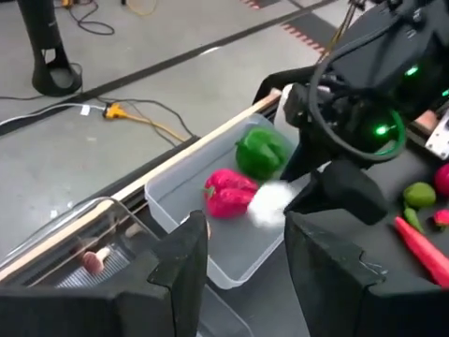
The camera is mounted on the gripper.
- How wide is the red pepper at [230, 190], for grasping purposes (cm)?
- 7.3cm
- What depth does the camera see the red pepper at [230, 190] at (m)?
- 0.443m
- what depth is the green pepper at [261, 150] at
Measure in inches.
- 19.3in
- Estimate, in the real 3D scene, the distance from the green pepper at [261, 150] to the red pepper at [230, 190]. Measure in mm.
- 94mm
